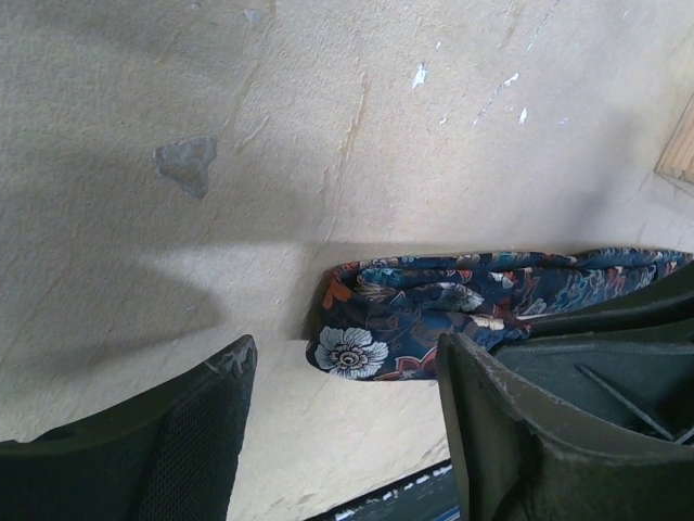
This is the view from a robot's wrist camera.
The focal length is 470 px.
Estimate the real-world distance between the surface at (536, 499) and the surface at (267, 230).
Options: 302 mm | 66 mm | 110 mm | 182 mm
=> 110 mm
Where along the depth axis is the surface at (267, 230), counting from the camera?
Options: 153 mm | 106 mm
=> 153 mm
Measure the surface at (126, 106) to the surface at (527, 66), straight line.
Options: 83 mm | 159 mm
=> 159 mm
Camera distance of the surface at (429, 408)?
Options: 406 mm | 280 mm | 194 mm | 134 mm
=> 280 mm
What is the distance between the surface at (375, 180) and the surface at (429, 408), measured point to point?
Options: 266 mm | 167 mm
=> 167 mm
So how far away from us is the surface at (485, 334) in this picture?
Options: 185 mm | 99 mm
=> 185 mm
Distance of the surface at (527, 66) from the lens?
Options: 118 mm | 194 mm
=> 194 mm
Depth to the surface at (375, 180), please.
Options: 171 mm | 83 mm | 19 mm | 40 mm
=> 171 mm
